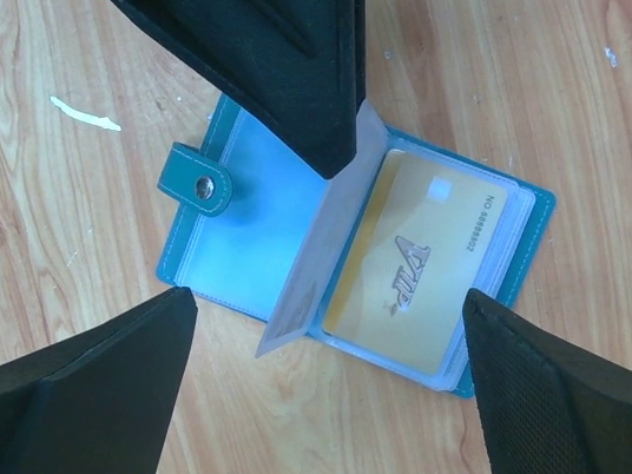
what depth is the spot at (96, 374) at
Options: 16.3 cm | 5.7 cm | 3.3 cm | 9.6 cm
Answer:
9.6 cm
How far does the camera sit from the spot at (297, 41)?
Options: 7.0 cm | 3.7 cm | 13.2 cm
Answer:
13.2 cm
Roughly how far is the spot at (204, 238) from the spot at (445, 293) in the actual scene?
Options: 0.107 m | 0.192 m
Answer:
0.107 m
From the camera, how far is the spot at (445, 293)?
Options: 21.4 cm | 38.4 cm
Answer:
21.4 cm
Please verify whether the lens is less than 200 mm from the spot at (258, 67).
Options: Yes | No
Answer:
Yes
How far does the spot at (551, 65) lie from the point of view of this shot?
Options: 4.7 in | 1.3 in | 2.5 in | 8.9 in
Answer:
8.9 in
